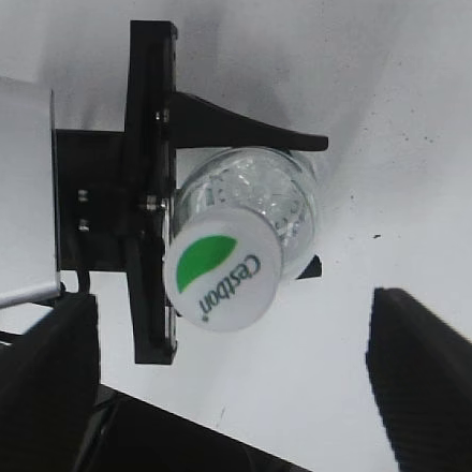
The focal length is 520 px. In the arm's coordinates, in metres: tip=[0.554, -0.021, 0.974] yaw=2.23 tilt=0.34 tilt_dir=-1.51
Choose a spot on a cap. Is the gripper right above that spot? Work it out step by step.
Cap: pixel (222, 268)
Going straight down, the gripper lands at: (252, 303)
Error right in the picture ≈ -0.007 m
Error up in the picture ≈ 0.009 m
Picture right, in the arm's axes = (cos(yaw), sin(yaw)) = (cos(2.23), sin(2.23)) = (-0.612, 0.790)
Picture up, in the arm's axes = (-sin(yaw), cos(yaw)) = (-0.790, -0.612)
Move = error right × picture right + error up × picture up = -0.007 × (-0.612, 0.790) + 0.009 × (-0.790, -0.612) = (-0.003, -0.011) m
Target = tip + move = (0.554, -0.021) + (-0.003, -0.011) = (0.551, -0.032) m
Length of the move = √((-0.003)² + (-0.011)²) = 0.011 m
Lined up (within 0.02 m)? 0.011 < 0.02, so yes
